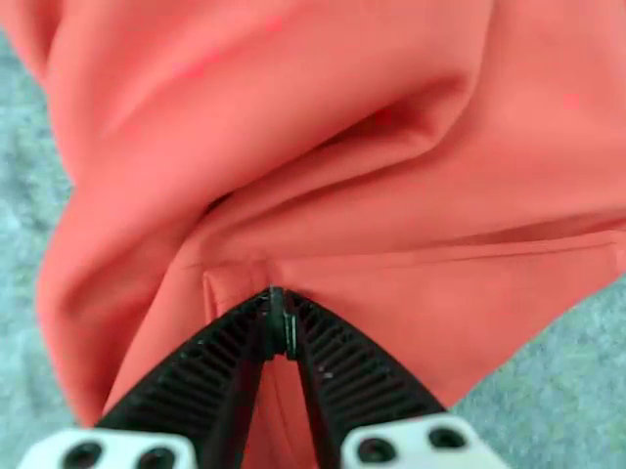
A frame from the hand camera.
Q1. The spot at pixel <469, 179> and the spot at pixel <384, 151>: distance (cm)?
A1. 3.0 centimetres

Q2. Which object lies further away from the lens, the spot at pixel <469, 449> or the spot at pixel <555, 249>?
A2. The spot at pixel <555, 249>

Q3. depth of the spot at pixel <469, 179>
Measure in cm.
A3. 14.0 centimetres

Q4. Check if the spot at pixel <222, 342> is closer to camera than the spot at pixel <384, 151>. Yes or no?
A4. Yes

Q5. Depth of the spot at pixel <590, 87> from the viewer (cm)?
A5. 14.3 centimetres

Q6. Measure the straight-line distance from the spot at pixel <222, 342> to the spot at pixel <590, 87>. Measure in cm.
A6. 13.8 centimetres

